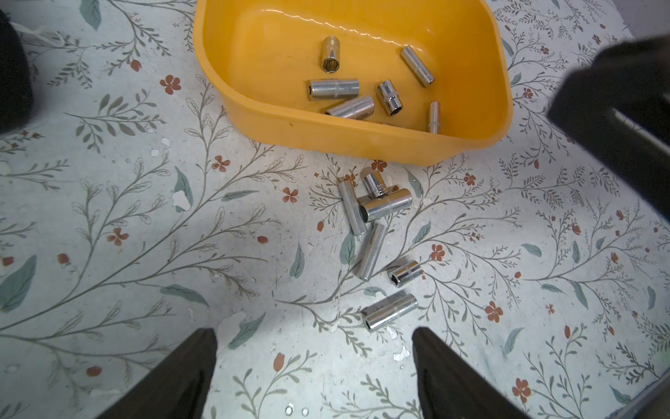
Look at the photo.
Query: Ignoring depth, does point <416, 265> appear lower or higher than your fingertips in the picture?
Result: Higher
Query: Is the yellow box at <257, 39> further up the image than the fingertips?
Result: Yes
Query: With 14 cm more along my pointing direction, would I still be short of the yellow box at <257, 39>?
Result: Yes
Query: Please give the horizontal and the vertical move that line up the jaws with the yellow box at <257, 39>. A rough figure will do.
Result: 6 cm left / 12 cm up
